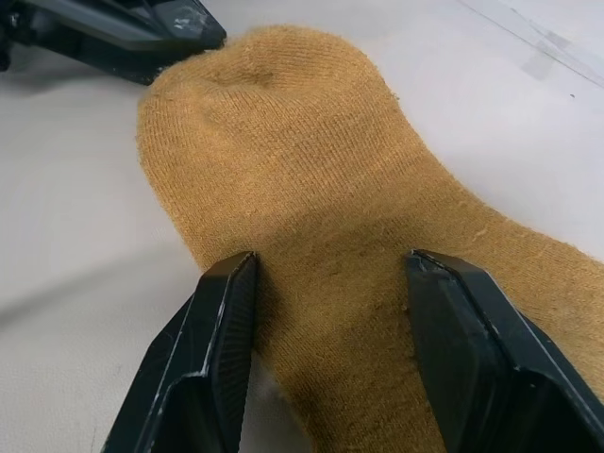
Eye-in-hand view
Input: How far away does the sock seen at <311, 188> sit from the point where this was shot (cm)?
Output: Estimated at 10.5cm.
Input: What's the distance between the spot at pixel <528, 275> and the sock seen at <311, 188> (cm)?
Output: It's about 6.2cm.
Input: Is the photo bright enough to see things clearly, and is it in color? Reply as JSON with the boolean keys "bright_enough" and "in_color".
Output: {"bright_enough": true, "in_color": true}
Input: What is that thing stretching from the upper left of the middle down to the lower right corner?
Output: It is a mustard-yellow piece of knit fabric that looks like a sock.
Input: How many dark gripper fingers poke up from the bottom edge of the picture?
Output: Two
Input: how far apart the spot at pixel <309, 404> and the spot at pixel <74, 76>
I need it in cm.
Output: Approximately 14.3cm.
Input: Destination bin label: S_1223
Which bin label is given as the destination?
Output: The destination bin label is S_1223.
